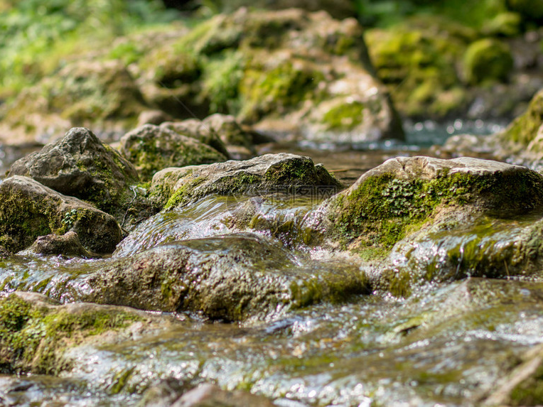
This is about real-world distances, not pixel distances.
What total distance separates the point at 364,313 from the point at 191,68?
462 inches

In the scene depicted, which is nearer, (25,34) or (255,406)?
(255,406)

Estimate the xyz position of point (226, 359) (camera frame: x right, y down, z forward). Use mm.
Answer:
(-259, 898, 2947)

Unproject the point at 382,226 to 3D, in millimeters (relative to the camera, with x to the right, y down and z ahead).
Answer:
(933, 192, 4303)

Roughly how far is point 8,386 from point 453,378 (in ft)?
8.44

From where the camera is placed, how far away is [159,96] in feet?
42.8

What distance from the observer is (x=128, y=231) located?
557 centimetres

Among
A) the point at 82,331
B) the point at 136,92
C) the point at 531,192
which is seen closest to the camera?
the point at 82,331

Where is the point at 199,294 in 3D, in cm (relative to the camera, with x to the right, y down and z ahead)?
(-53, 67, 377)

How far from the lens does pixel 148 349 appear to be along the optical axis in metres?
3.13

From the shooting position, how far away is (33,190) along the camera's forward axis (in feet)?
17.3

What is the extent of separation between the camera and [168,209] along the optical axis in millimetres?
5479

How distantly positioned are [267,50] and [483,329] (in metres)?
11.9

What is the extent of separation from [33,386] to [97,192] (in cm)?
312

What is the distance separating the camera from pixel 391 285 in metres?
3.73

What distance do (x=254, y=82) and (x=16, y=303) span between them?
404 inches

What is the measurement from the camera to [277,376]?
109 inches

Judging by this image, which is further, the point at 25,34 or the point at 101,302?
the point at 25,34

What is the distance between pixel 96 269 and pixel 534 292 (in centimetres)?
332

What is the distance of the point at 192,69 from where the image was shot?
1394cm

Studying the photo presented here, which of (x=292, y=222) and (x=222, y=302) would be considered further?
(x=292, y=222)

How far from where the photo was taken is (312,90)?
12194 millimetres

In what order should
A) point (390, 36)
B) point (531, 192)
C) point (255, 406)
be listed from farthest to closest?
point (390, 36) → point (531, 192) → point (255, 406)
